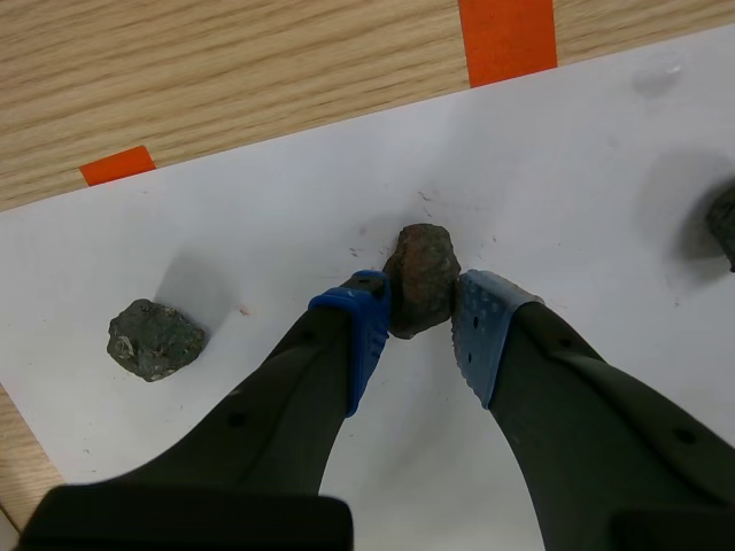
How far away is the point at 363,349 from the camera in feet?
0.392

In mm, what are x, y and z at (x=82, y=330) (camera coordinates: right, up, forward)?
(-89, -14, 138)

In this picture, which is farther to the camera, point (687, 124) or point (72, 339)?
point (72, 339)

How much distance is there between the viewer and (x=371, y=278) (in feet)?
0.428

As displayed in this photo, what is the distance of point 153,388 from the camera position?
5.75 inches

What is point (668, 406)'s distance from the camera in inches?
3.00

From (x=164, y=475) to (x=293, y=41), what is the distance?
0.310ft

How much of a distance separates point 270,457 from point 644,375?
11.9 cm

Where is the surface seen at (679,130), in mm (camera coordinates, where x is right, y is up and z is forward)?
(75, 38, 109)

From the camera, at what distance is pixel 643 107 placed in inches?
4.23

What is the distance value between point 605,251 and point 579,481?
65 mm

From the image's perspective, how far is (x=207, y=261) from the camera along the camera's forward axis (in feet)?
0.419

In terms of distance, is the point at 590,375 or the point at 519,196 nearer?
the point at 590,375

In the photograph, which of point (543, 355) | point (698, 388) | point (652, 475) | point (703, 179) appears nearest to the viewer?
point (652, 475)

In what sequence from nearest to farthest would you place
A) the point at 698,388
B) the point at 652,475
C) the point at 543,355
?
the point at 652,475
the point at 543,355
the point at 698,388

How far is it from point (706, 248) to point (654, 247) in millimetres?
14

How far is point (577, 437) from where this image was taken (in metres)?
0.084

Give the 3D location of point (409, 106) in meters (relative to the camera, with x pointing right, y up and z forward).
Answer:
(0.009, 0.043, 0.110)

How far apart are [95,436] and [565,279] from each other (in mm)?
162

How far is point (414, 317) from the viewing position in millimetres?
132

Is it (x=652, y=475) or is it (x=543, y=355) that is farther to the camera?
(x=543, y=355)

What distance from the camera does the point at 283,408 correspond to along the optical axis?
8.0 cm

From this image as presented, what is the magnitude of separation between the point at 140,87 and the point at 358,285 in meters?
0.074
